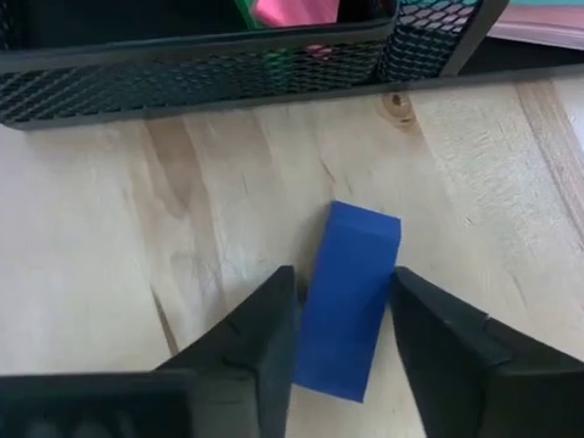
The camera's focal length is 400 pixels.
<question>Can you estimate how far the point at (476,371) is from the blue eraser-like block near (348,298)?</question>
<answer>~4.0 centimeters</answer>
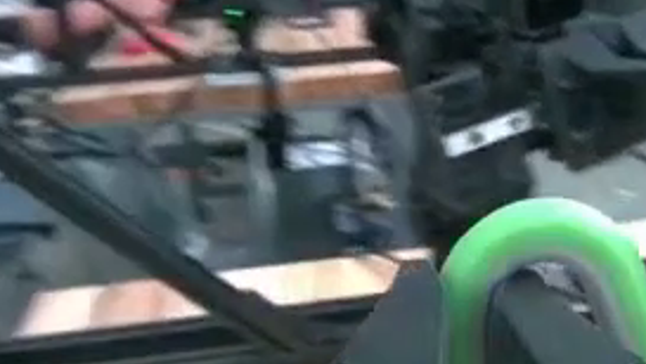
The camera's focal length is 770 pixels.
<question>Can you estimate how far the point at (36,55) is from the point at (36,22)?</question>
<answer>~8.0 centimeters</answer>
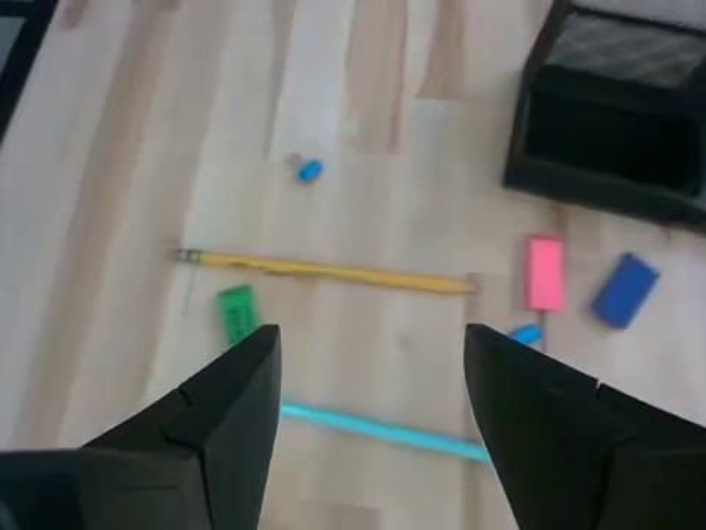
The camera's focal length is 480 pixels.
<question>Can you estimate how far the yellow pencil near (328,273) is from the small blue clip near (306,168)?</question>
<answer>~7.3 centimeters</answer>
